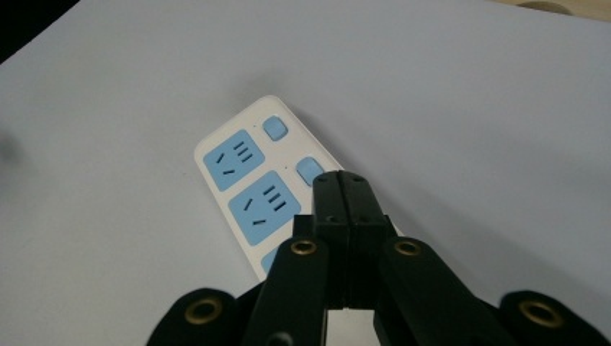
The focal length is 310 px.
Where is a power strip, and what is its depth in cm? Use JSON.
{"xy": [261, 157], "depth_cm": 19.1}
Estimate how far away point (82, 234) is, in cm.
24.6
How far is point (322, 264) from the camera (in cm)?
6.6
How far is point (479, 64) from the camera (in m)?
0.21
